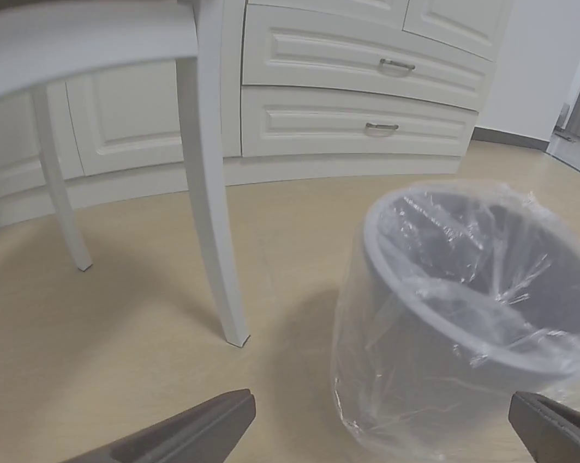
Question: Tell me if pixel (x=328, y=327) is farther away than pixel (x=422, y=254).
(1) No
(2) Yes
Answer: (2)

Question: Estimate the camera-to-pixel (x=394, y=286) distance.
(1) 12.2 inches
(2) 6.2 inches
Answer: (2)

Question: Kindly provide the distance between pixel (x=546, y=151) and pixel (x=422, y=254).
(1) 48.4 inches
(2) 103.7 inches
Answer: (2)

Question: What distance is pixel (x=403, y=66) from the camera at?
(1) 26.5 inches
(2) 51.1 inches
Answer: (1)

